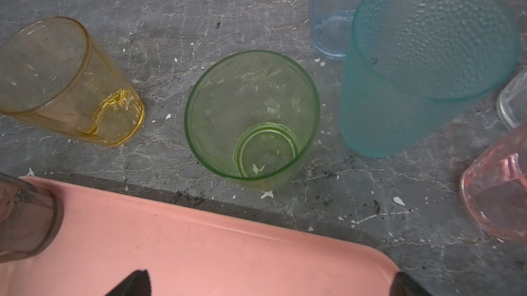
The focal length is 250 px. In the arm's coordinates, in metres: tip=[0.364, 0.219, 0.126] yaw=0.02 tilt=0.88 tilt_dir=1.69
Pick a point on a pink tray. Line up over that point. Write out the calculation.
Pink tray: at (261, 291)
Going straight down, the gripper lands at: (283, 267)
Error right in the picture ≈ -0.017 m
Error up in the picture ≈ -0.017 m
Picture right, in the arm's axes = (cos(yaw), sin(yaw)) = (cos(0.02), sin(0.02)) = (1.000, 0.020)
Picture up, in the arm's axes = (-sin(yaw), cos(yaw)) = (-0.020, 1.000)
Move = error right × picture right + error up × picture up = -0.017 × (1.000, 0.020) + (-0.017) × (-0.020, 1.000) = (-0.017, -0.017) m
New position = tip + move = (0.364, 0.219) + (-0.017, -0.017) = (0.347, 0.202) m
Length of the move = √((-0.017)² + (-0.017)²) = 0.024 m
Already lined up (within 0.02 m)? 0.024 ≥ 0.02, so no
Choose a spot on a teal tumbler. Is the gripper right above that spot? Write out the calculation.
Teal tumbler: at (400, 107)
Going straight down, the gripper lands at: (283, 267)
Error right in the picture ≈ 0.070 m
Error up in the picture ≈ 0.075 m
Picture right, in the arm's axes = (cos(yaw), sin(yaw)) = (cos(0.02), sin(0.02)) = (1.000, 0.020)
Picture up, in the arm's axes = (-sin(yaw), cos(yaw)) = (-0.020, 1.000)
Move = error right × picture right + error up × picture up = 0.070 × (1.000, 0.020) + 0.075 × (-0.020, 1.000) = (0.069, 0.076) m
New position = tip + move = (0.364, 0.219) + (0.069, 0.076) = (0.433, 0.295) m
Length of the move = √(0.069² + 0.076²) = 0.103 m
Lined up (within 0.02 m)? 0.103 ≥ 0.02, so no
